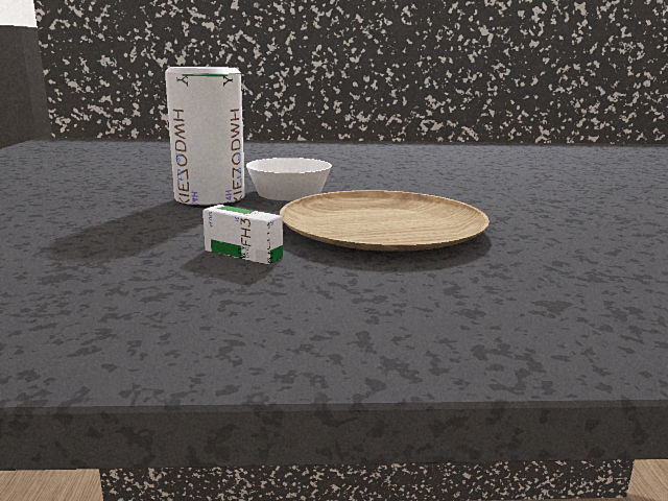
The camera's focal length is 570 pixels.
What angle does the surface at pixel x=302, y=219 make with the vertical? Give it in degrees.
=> 70 degrees.
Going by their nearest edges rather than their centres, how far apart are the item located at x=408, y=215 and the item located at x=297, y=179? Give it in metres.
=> 0.028 m.
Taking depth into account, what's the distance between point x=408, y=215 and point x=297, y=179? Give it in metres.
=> 0.113 m.
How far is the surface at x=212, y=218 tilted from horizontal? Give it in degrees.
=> 90 degrees.
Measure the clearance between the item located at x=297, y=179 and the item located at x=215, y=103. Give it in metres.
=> 0.006 m.
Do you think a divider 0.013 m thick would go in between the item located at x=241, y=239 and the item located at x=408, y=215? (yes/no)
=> Yes.
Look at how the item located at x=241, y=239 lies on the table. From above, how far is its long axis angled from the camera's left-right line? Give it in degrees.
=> 31 degrees.
